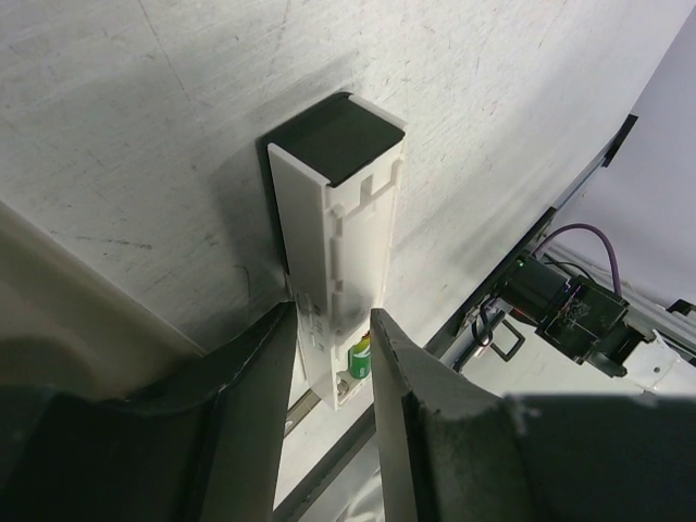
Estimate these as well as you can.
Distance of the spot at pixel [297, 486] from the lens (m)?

0.36 meters.

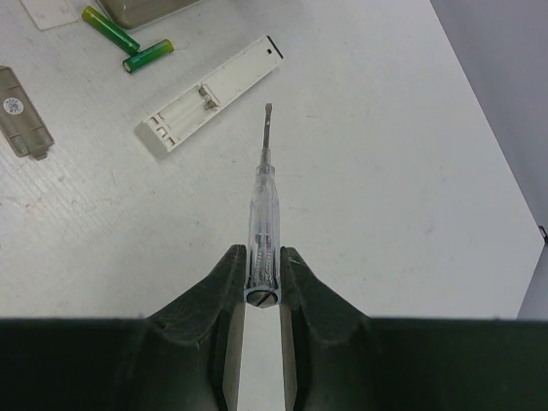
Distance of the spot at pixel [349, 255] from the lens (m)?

0.40 meters.

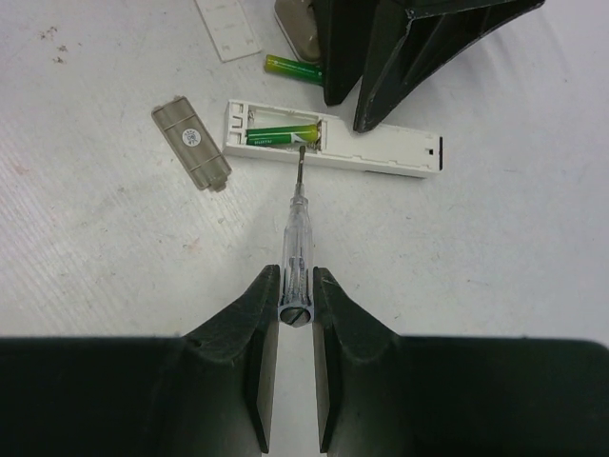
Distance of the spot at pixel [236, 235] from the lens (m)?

0.24 meters.

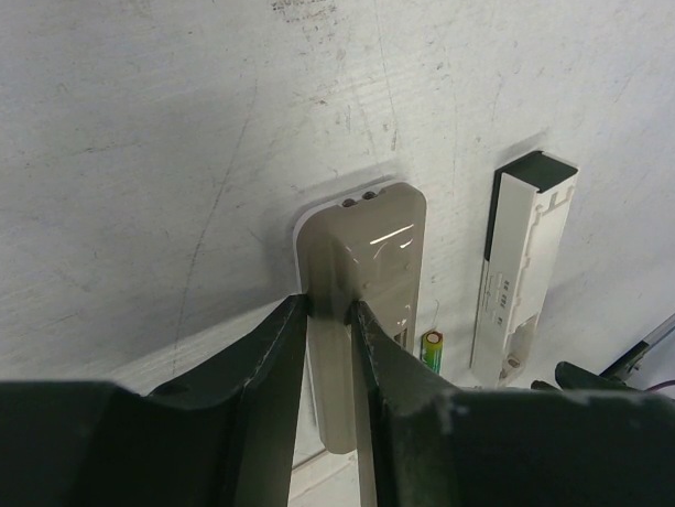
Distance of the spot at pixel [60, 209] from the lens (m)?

0.10 meters.

